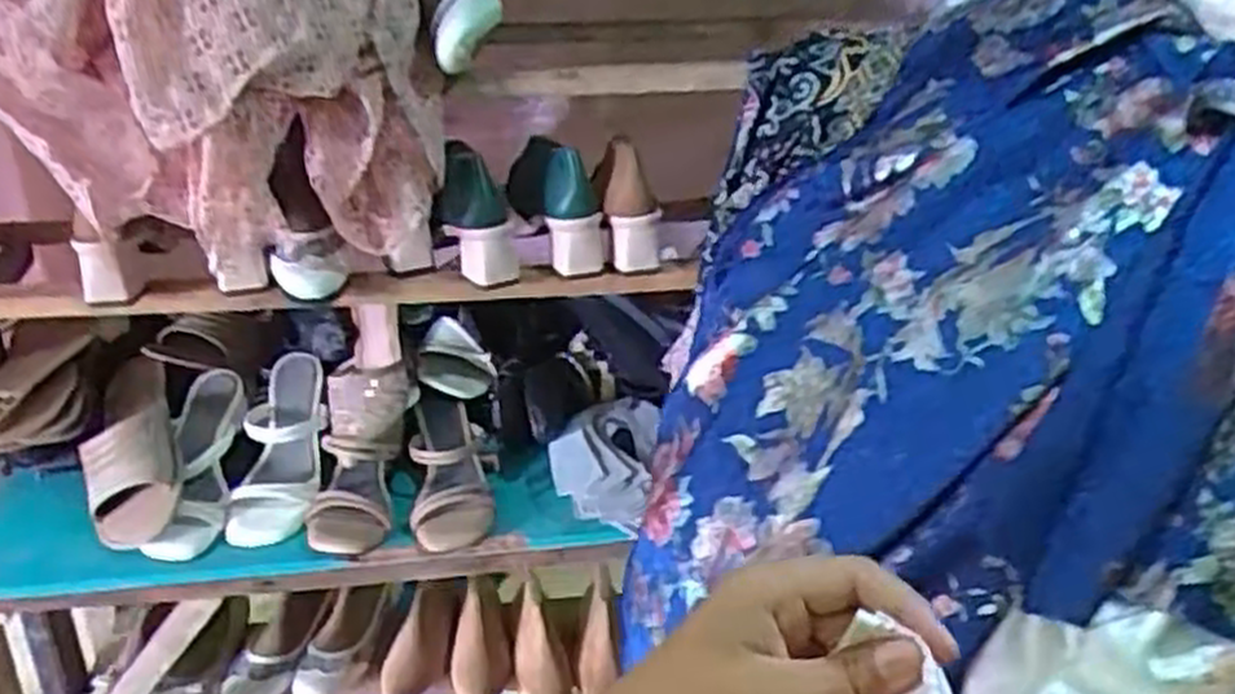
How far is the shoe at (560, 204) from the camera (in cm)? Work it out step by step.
Opposite edges: (532, 137), (593, 275)
Real size parallel to the image plane ≈ 16.5 cm
Size in pixels = √((593 − 532)² + (275 − 137)²) = 151 px
Focal length ≈ 1020 px
Distance = focal length × real size ÷ size in pixels = 1020 × 16.5 ÷ 151 = 111.5 cm
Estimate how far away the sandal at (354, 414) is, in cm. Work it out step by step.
Opposite edges: (380, 303), (343, 555)
Real size parallel to the image plane ≈ 27.2 cm
Size in pixels = √((380 − 343)² + (555 − 303)²) = 255 px
Distance = focal length × real size ÷ size in pixels = 1020 × 27.2 ÷ 255 = 108.8 cm
